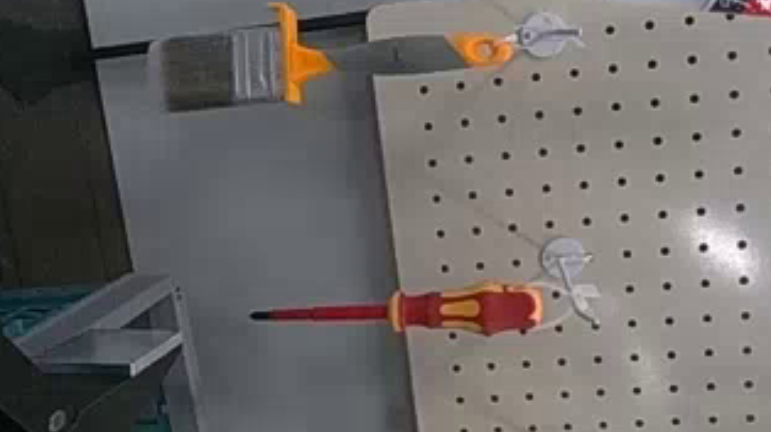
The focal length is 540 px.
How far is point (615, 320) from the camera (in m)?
0.426
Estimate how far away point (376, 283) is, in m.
0.477
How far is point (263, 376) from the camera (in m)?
0.499
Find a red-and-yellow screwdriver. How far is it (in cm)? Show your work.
Pixel: (489, 308)
Edge pixels: (308, 309), (541, 309)
Span in the image = 541 - 308 = 233 px
Real span: about 15.8 cm
Depth = focal length * real span / span in the image = 540 * 15.8 / 233 = 36.6 cm
